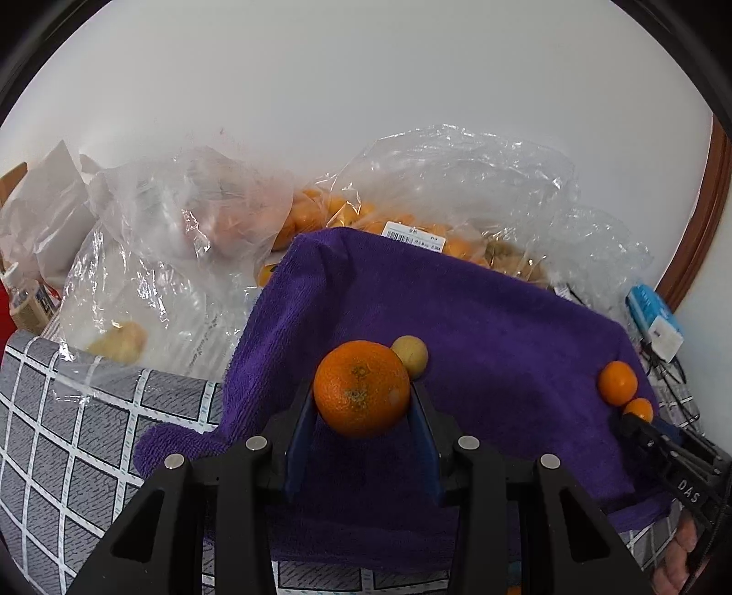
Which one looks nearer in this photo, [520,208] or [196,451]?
[196,451]

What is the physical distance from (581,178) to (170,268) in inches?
18.98

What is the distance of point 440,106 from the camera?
24.3 cm

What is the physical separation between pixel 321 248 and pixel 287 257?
0.02 meters

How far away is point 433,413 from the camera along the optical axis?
92 millimetres

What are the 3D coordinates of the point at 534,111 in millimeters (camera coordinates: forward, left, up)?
(224, -212, 252)

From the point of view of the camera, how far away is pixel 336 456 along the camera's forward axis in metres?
0.12

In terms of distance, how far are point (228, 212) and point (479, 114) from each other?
289 mm

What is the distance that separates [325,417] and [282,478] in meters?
0.04

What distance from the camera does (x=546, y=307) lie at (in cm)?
22.0

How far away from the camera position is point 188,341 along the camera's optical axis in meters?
0.15

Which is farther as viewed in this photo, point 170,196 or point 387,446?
point 170,196

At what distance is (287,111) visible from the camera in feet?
0.83

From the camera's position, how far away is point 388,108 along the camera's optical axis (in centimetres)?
25.0

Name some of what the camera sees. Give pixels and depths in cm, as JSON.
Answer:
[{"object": "big orange", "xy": [362, 389], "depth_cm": 9.9}, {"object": "purple towel", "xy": [481, 321], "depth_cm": 21.7}, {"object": "small yellow-green fruit", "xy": [411, 356], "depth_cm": 15.5}]

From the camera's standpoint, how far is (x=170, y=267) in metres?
0.16

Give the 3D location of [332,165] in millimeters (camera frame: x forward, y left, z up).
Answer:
(297, 34, 179)

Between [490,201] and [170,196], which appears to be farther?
[490,201]
